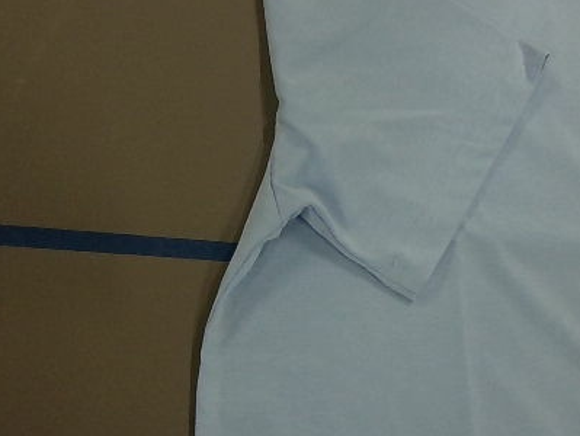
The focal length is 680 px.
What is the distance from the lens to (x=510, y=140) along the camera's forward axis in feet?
1.29

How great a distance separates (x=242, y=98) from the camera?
0.37 meters

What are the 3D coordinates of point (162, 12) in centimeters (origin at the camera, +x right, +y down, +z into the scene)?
(-7.1, -11.4, 37.2)

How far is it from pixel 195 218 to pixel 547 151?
0.21 metres

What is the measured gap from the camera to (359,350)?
343 mm

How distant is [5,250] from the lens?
32.2 centimetres

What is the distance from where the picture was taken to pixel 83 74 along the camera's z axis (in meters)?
0.35

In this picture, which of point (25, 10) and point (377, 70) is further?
point (377, 70)

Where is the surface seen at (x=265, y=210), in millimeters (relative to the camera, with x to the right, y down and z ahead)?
(-13, -4, 351)

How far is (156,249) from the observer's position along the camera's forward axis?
0.34 meters

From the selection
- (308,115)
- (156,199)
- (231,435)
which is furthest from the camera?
(308,115)

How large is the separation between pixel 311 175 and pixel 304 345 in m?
0.09

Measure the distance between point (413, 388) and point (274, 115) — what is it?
6.36 inches

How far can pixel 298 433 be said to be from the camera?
12.90 inches

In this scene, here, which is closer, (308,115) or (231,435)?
(231,435)

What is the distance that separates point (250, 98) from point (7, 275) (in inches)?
5.97

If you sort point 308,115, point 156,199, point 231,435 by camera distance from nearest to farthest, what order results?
point 231,435, point 156,199, point 308,115

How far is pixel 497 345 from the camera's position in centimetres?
35.9

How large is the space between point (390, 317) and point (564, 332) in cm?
10.1

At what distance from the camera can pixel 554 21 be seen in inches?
16.89

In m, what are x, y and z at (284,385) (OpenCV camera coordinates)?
(-0.003, 0.081, 0.331)

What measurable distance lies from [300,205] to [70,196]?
114 millimetres

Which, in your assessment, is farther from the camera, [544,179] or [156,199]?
[544,179]
